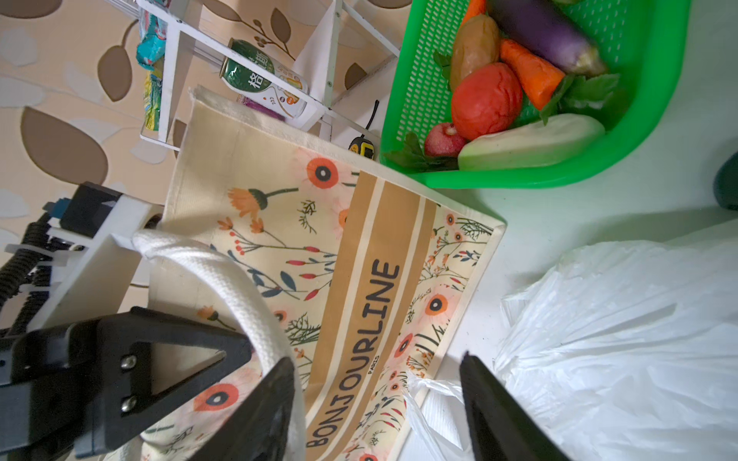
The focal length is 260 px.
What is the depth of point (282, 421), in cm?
8.7
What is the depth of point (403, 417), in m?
0.315
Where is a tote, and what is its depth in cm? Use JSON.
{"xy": [365, 256], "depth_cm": 22.6}
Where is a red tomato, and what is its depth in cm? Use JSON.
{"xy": [488, 95], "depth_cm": 26.8}
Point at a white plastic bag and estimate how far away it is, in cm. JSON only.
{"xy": [616, 362], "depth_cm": 18.2}
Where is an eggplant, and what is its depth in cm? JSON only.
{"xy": [536, 24], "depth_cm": 27.2}
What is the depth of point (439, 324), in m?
0.301
